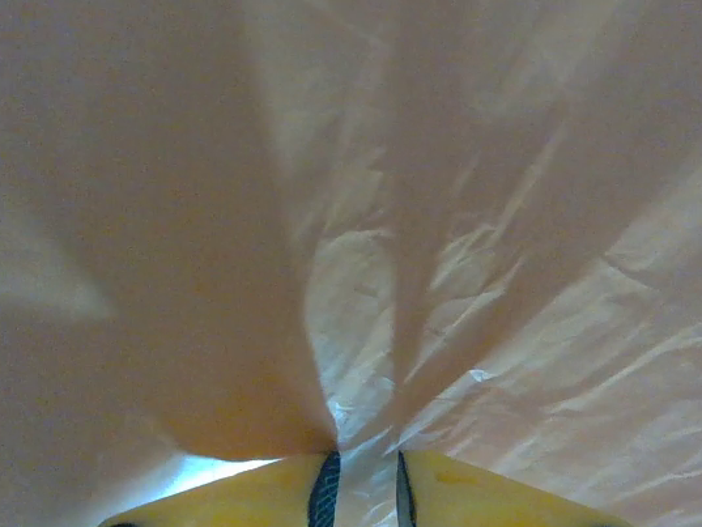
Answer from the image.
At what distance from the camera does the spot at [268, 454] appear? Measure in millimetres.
That's 84 mm.
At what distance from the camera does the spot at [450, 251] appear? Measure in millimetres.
That's 71 mm.
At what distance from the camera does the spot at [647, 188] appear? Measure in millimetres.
That's 73 mm.
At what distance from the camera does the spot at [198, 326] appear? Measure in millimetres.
That's 68 mm.
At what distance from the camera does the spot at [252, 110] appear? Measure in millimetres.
That's 55 mm.
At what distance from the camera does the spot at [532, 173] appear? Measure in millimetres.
That's 67 mm.
